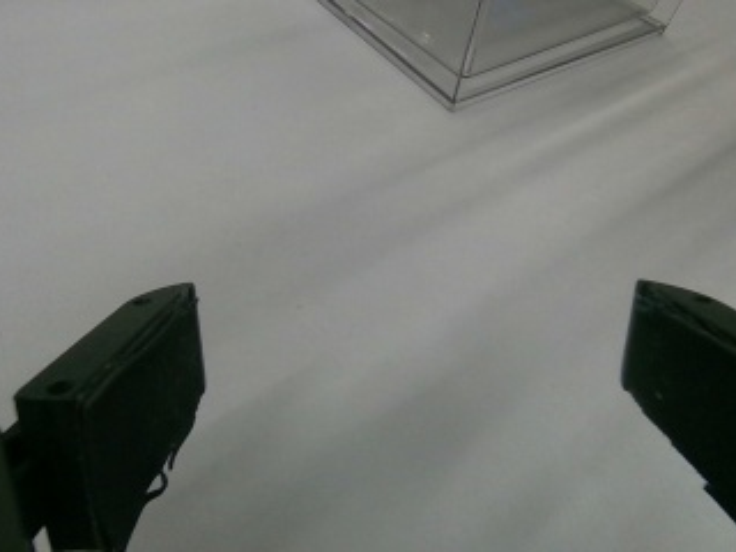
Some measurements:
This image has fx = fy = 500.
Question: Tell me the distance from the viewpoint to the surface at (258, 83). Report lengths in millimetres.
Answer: about 210 millimetres

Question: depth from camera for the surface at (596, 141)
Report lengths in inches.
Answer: about 8.1 inches

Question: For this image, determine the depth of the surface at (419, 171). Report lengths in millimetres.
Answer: about 185 millimetres

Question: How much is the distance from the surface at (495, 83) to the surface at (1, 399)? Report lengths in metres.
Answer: about 0.212 metres

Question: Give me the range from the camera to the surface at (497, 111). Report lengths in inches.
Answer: about 8.4 inches

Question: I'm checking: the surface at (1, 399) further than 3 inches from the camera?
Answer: yes

